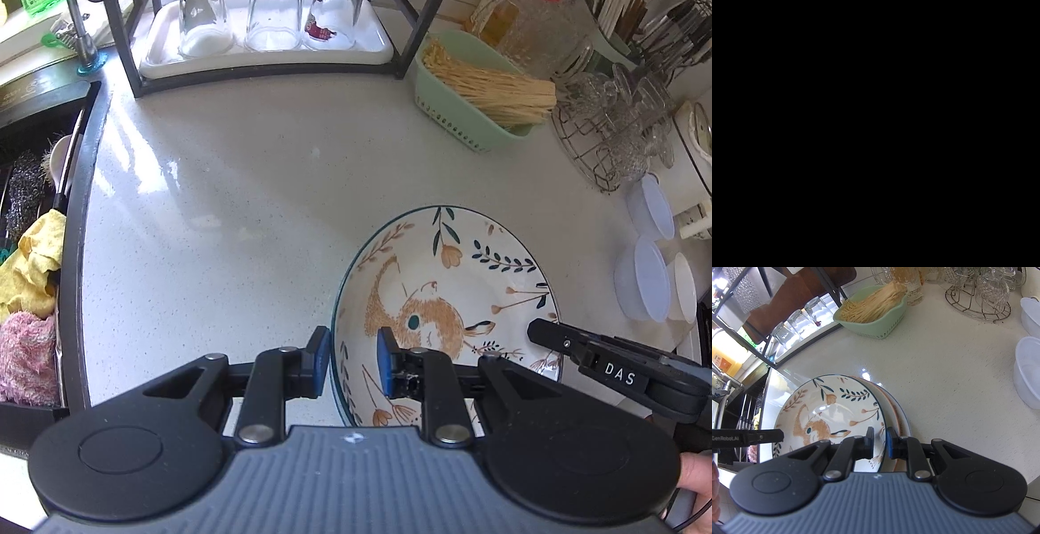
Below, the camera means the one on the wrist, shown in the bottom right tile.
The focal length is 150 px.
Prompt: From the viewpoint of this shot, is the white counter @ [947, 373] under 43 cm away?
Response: Yes.

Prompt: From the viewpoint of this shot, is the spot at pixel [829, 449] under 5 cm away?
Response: No.

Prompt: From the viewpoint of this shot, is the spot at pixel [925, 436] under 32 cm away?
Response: Yes.

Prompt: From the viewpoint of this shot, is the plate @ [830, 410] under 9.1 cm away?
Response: No.

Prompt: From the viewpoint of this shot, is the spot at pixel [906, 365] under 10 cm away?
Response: No.

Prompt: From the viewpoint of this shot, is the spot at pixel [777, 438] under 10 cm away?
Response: No.

